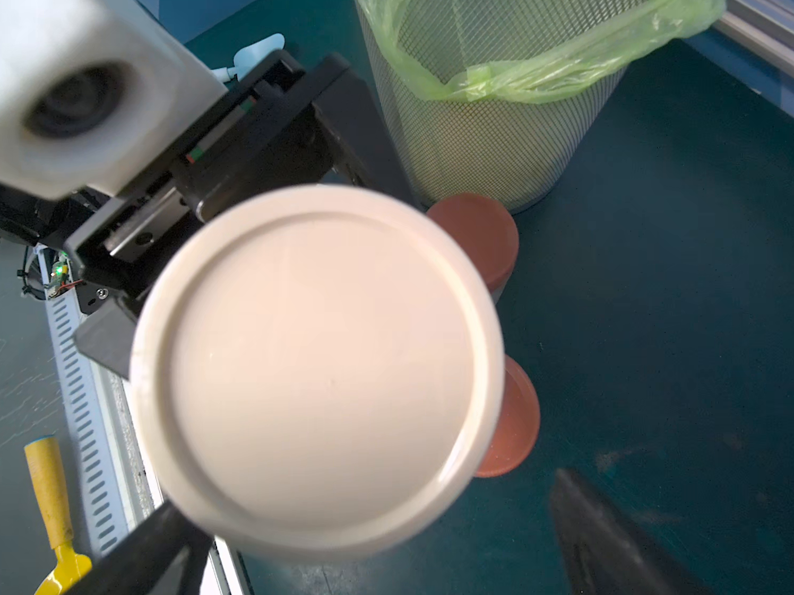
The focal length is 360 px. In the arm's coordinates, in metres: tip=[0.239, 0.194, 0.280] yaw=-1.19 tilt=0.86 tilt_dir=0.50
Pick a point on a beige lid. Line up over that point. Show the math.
Beige lid: at (317, 355)
Spot straight below the gripper: (377, 494)
Gap right in the picture ≈ -0.008 m
Gap up in the picture ≈ 0.027 m
Picture right, in the arm's axes = (cos(yaw), sin(yaw)) = (cos(-1.19), sin(-1.19)) = (0.372, -0.928)
Picture up, in the arm's axes = (-sin(yaw), cos(yaw)) = (0.928, 0.372)
Move = gap right · picture right + gap up · picture up = -0.008 · (0.372, -0.928) + 0.027 · (0.928, 0.372) = (0.022, 0.017) m
Goal = tip + move = (0.239, 0.194) + (0.022, 0.017) = (0.261, 0.211) m
Length of the move = √(0.022² + 0.017²) = 0.028 m
Lined up already (within 0.02 m)? 0.028 ≥ 0.02, so no
